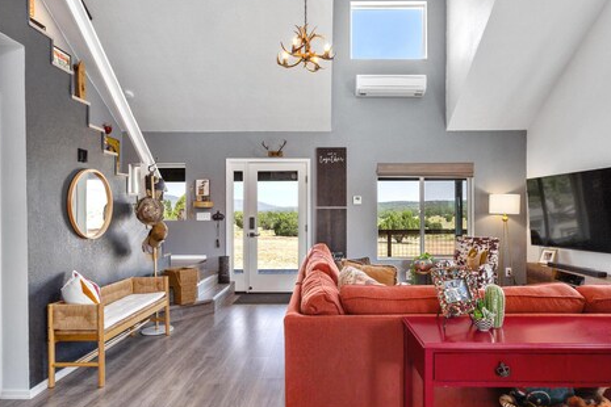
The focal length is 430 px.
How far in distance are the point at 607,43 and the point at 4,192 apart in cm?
599

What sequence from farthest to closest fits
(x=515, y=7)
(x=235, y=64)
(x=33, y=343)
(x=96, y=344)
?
(x=235, y=64), (x=515, y=7), (x=96, y=344), (x=33, y=343)

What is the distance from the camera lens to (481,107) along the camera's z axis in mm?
6181

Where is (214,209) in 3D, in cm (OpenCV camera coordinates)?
(-144, 10, 690)

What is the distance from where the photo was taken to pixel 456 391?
1970 mm

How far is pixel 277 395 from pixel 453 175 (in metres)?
4.90

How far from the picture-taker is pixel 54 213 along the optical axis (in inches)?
129

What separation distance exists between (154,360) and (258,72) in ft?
13.1

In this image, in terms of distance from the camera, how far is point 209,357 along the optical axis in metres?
3.71

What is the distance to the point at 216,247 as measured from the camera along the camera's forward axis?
686 cm

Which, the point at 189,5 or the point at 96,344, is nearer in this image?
the point at 96,344

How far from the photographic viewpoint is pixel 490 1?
4890mm

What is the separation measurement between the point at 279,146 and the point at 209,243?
6.27 feet

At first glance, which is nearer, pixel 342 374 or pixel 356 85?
pixel 342 374

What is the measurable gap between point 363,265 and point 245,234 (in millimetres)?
2923

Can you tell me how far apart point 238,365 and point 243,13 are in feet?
13.7

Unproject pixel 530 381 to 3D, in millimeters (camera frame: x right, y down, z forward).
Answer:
(848, 672, 1565)

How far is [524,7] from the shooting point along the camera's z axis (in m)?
4.86

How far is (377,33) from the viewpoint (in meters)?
6.86

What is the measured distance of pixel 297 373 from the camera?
2.02 m

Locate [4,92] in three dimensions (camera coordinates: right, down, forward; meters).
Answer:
(-2.03, -0.74, 2.99)

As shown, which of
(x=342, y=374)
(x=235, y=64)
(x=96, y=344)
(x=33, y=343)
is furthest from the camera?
(x=235, y=64)

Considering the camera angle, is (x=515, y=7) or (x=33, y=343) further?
(x=515, y=7)
